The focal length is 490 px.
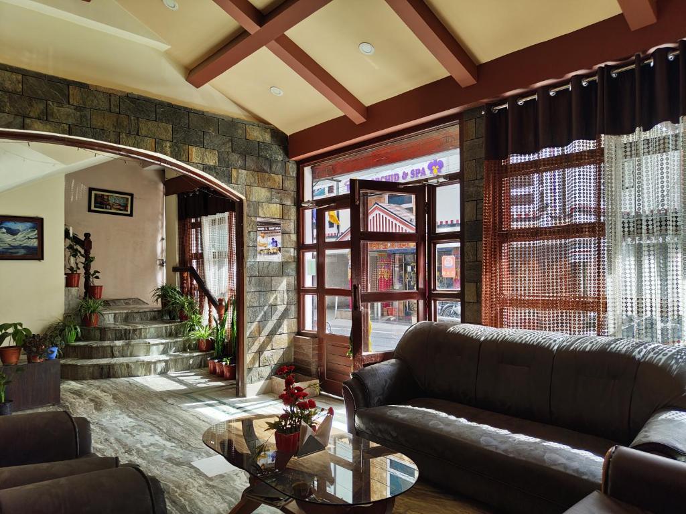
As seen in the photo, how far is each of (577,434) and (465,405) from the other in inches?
28.2

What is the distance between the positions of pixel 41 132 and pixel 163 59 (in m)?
1.31

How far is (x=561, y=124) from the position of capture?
322 centimetres

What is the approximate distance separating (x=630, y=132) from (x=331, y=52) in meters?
2.31

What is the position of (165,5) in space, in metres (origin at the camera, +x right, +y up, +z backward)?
(-1.41, 2.01, -3.89)

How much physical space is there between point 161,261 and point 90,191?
1584mm

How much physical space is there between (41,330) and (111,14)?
4.48 m

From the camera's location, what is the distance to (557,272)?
3.29 m

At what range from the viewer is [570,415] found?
2652 mm

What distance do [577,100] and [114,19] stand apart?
370 cm

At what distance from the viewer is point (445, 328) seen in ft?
11.5

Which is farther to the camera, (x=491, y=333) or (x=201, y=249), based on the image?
(x=201, y=249)

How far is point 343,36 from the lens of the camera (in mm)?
3768

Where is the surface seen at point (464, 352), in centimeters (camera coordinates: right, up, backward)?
(81, -64, -325)

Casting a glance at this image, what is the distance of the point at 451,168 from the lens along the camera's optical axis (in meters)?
4.14

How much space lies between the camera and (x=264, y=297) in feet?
17.0

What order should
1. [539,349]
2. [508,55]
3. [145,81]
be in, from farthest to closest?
[145,81]
[508,55]
[539,349]

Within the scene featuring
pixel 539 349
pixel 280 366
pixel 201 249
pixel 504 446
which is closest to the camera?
pixel 504 446

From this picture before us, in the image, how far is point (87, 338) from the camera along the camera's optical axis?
6645mm

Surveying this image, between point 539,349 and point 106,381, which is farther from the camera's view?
point 106,381

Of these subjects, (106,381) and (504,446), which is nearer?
(504,446)

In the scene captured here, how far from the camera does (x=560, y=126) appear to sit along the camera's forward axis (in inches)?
127

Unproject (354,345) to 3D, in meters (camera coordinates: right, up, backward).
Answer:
(0.10, -0.75, -4.16)
